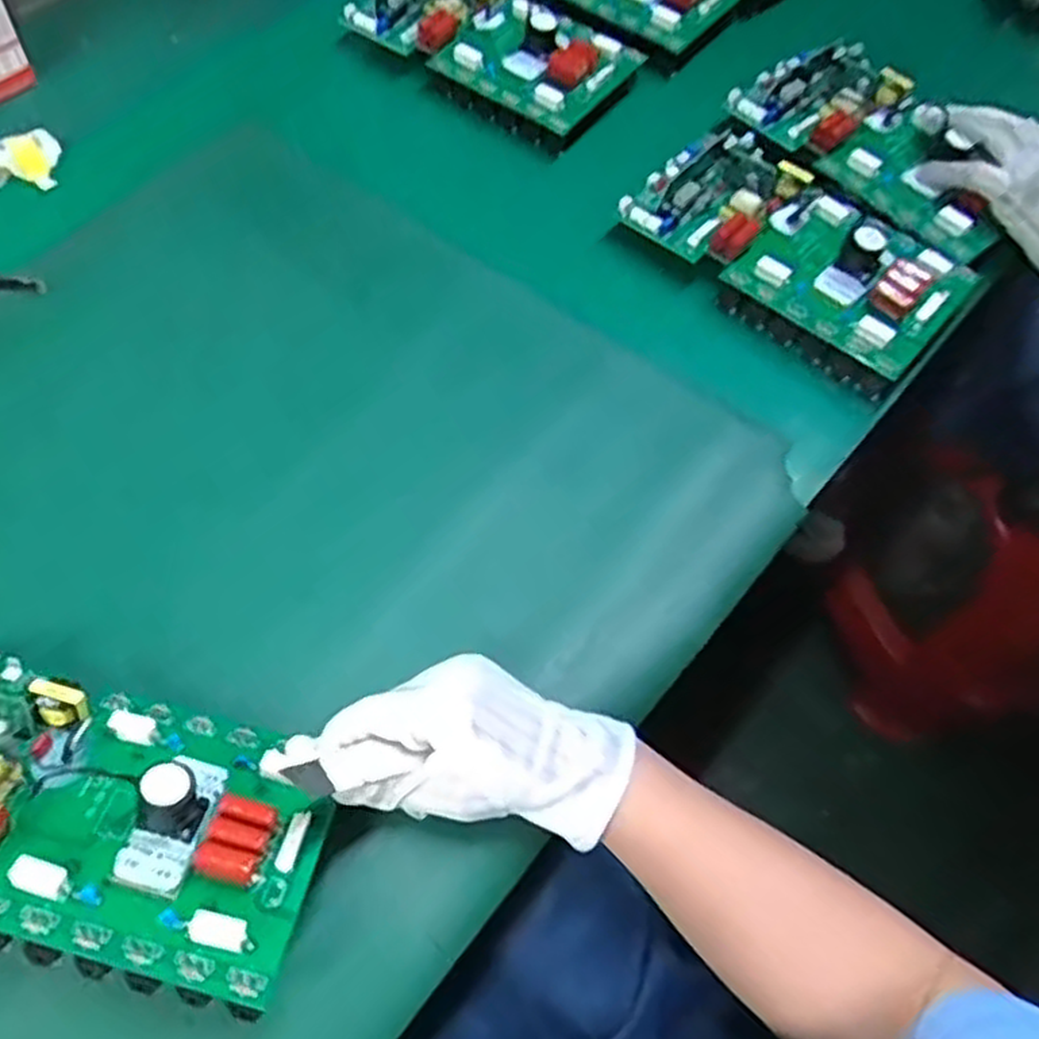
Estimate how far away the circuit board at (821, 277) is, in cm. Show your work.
Edge pixels: (664, 163), (935, 341)
True size ≈ 24.0 cm
Apparent size = √((935 - 664)² + (341 - 163)²) = 324 px
Focal length ≈ 880 px
Depth = focal length × true size / apparent size = 880 × 24.0 / 324 = 65.2 cm
